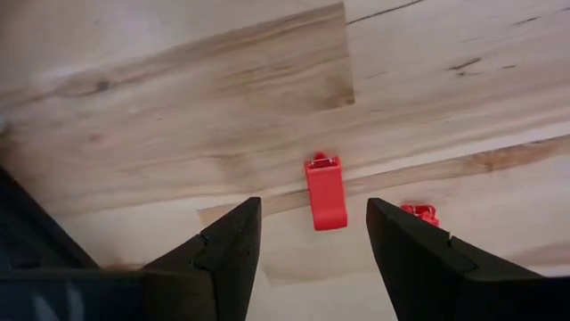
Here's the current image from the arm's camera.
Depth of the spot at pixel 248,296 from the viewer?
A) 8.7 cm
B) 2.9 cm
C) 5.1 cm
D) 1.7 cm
A
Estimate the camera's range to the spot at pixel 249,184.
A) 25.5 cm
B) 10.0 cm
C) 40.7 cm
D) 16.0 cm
D
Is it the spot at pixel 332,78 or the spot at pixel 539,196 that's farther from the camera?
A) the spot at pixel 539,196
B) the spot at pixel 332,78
A
